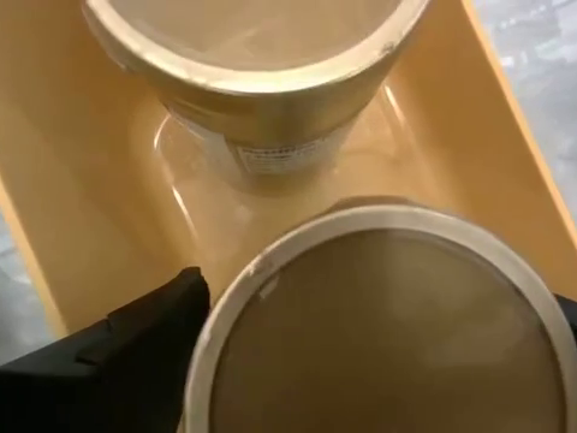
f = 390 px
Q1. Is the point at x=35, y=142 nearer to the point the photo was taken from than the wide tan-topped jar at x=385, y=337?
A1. No.

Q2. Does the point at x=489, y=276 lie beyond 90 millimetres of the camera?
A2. No.

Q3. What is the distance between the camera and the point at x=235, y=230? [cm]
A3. 16.3 centimetres.

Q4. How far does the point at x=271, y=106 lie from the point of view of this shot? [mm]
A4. 61 millimetres.

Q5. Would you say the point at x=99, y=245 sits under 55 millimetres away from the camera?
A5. No.

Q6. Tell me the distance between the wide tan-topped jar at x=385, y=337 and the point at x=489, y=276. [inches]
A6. 0.8 inches.

